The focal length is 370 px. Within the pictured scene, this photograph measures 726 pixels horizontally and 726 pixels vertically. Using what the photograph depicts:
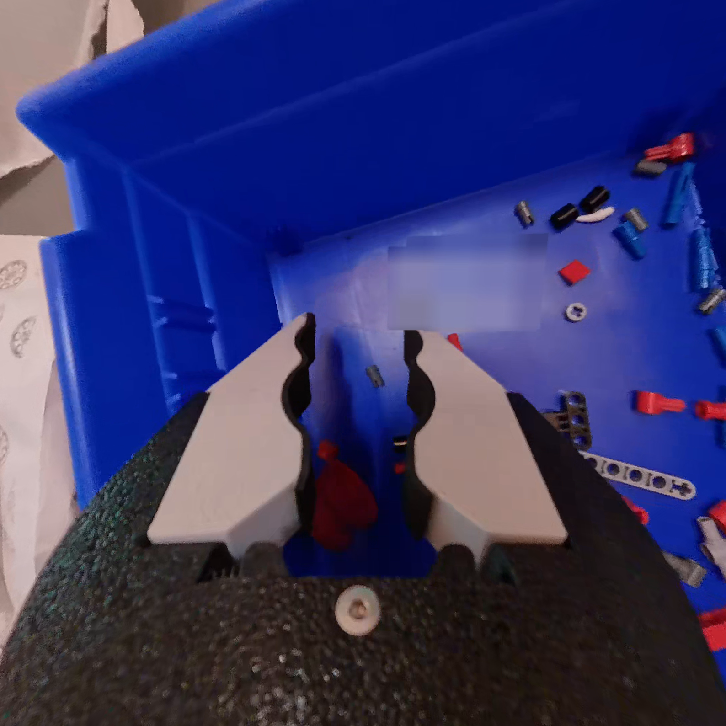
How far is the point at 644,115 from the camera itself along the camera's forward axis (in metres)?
0.132

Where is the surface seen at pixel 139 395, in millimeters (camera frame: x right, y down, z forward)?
(-60, 9, 98)

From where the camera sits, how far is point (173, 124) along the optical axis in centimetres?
9.8

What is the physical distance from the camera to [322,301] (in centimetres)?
17.6

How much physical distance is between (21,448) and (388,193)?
0.183 m

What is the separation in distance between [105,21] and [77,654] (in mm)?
263

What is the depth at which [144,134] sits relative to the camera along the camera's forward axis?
9.9cm

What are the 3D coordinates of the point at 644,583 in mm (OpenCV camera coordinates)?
(44, 34, 58)

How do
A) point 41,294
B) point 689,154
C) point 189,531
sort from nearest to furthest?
point 189,531, point 689,154, point 41,294

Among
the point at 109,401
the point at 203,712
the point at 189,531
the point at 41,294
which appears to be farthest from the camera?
the point at 41,294

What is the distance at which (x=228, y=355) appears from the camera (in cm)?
13.6

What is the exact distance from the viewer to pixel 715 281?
5.69 inches

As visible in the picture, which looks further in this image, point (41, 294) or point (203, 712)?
point (41, 294)

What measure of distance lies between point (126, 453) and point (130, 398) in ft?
0.046

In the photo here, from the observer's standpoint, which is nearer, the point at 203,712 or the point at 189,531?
the point at 203,712

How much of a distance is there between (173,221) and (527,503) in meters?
0.133

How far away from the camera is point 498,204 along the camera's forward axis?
0.527 feet

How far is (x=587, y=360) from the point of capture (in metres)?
0.154

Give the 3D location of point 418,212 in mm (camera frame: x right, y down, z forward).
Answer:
(25, -69, 167)

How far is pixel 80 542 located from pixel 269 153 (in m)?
0.112

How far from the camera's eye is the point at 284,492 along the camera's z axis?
70 mm

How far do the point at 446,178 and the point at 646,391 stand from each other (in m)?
0.118

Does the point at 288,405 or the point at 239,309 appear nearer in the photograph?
the point at 288,405
